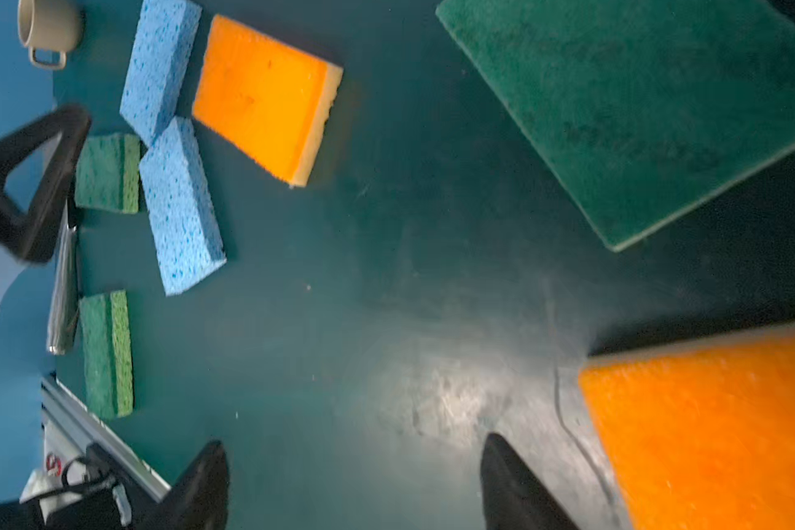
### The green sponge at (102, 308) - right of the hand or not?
No

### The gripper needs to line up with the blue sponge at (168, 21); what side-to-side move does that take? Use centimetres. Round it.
left: 15

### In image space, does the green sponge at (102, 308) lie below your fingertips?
No

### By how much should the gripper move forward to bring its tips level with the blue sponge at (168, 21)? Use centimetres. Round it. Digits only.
32

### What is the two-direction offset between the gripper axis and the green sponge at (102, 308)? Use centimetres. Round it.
left: 25; down: 17

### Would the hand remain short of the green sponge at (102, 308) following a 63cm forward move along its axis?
No

